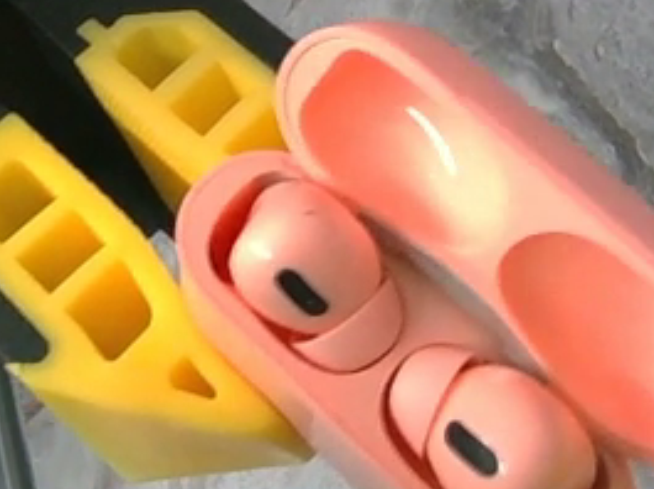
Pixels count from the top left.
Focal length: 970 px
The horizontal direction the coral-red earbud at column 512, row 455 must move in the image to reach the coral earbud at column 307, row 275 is left.
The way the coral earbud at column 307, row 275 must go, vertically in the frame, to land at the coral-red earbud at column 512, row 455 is down.
